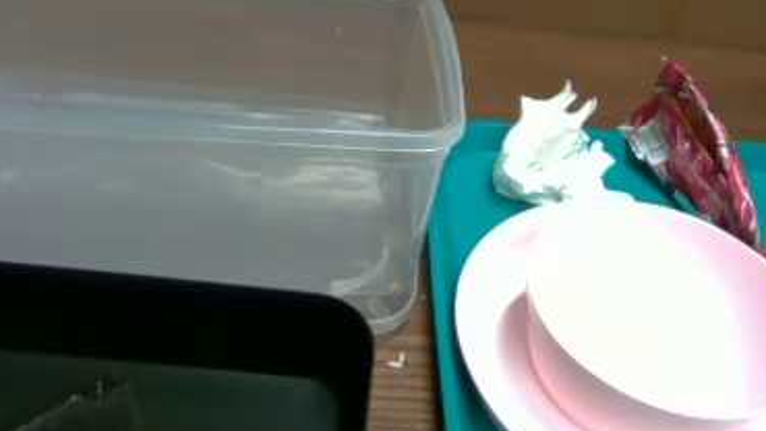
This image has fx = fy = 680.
> With pixel x increasing to the right, is the image centre's x minus the white tissue's x-coordinate negative or positive?
negative
> Is the horizontal gap from the red wrapper to the left edge bigger than half the image width?
yes
> Which of the white tissue or the red wrapper would a right-to-left scan of the image pass over second?
the white tissue
